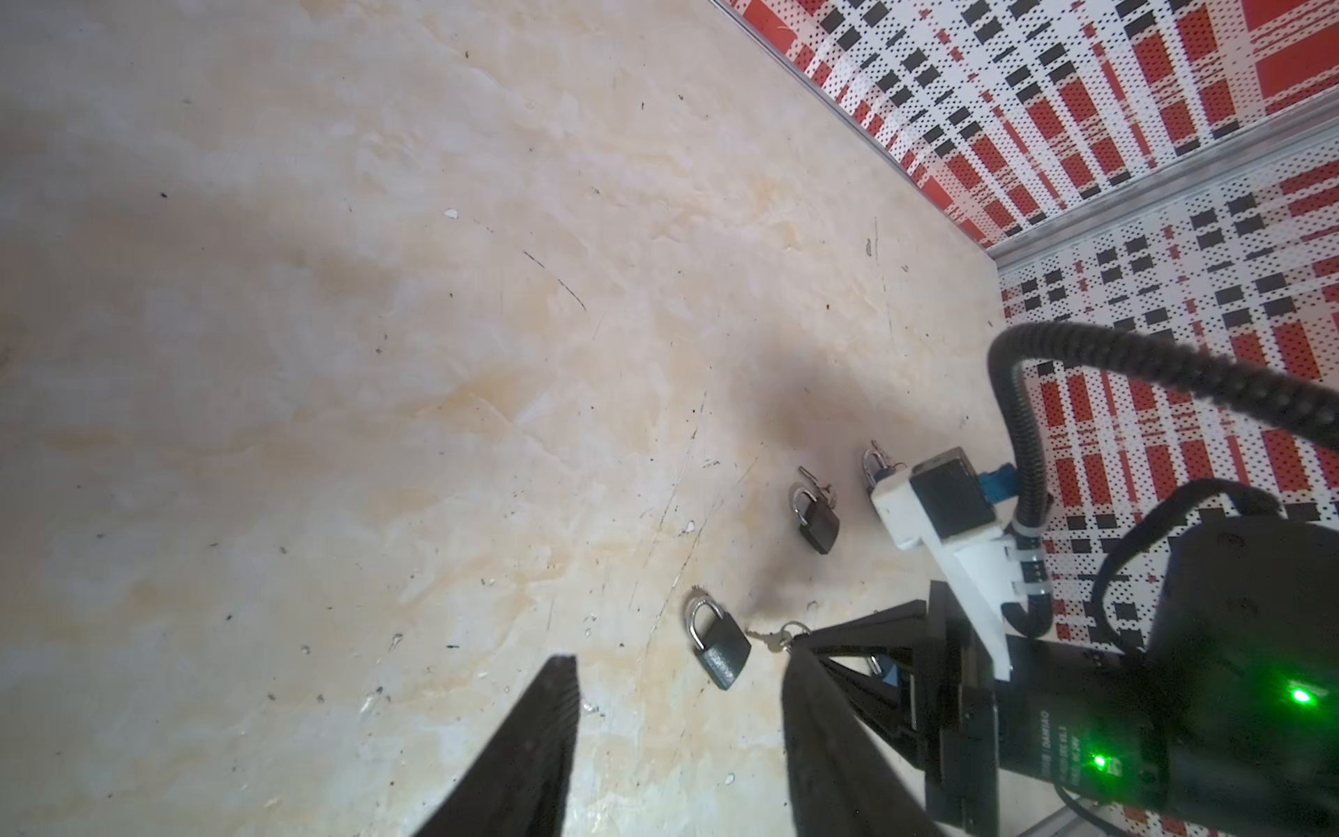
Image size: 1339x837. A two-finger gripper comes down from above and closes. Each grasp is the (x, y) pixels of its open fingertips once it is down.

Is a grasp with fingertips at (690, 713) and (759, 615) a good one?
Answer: Yes

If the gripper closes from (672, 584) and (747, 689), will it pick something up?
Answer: Yes

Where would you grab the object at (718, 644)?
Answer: [[686, 674], [735, 603]]

